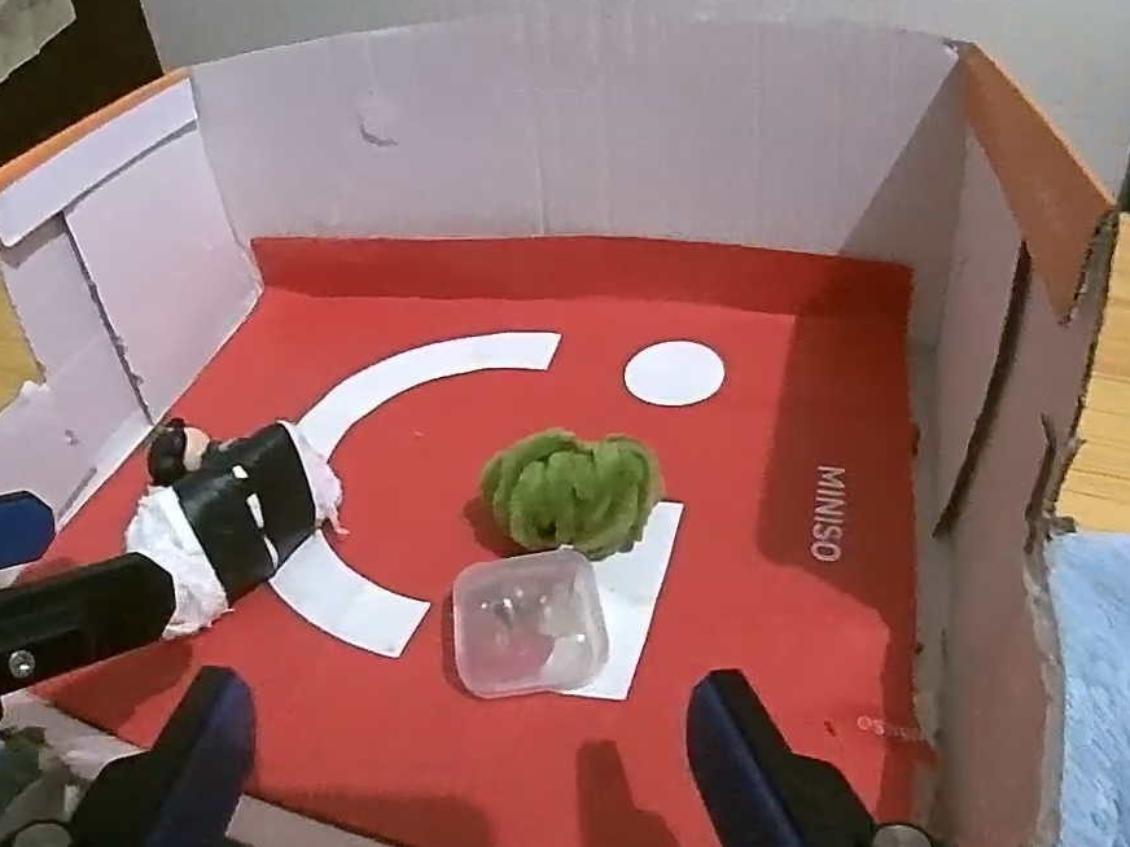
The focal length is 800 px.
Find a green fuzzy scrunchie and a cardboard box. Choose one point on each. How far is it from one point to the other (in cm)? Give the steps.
Green fuzzy scrunchie: pixel (553, 488), depth ≈ 19.3 cm
Cardboard box: pixel (598, 126), depth ≈ 24.0 cm
Difference across the image ≈ 11.9 cm
Depth difference = 24.0 − 19.3 = 4.7 cm
Total distance = √(difference across the image² + depth difference²) = √(11.9² + 4.7²) = 12.8 cm
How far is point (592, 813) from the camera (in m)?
0.150
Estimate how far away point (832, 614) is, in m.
0.173
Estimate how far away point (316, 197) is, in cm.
29.6
